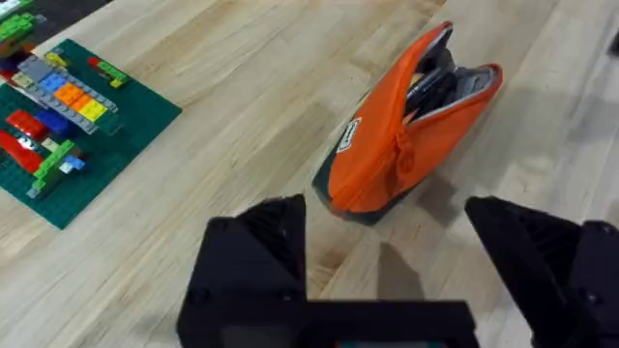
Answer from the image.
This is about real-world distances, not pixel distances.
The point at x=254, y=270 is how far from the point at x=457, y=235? The estimated distance from the point at x=254, y=270 to the point at x=457, y=235 is 0.305 m.
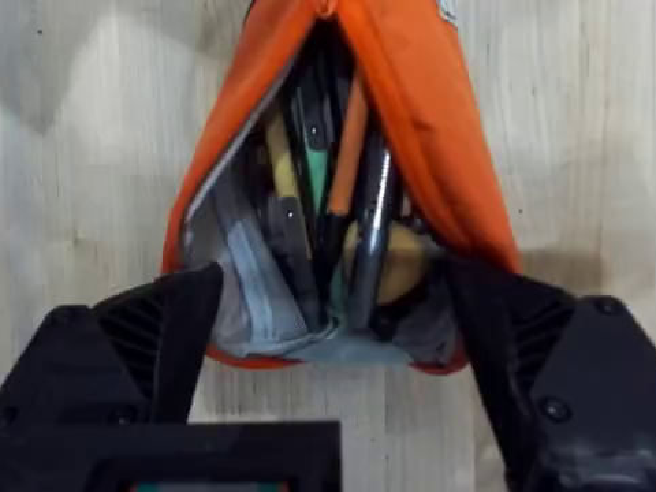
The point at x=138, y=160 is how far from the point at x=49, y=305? The estimated distance from the point at x=138, y=160 to the point at x=49, y=305 is 0.094 m.
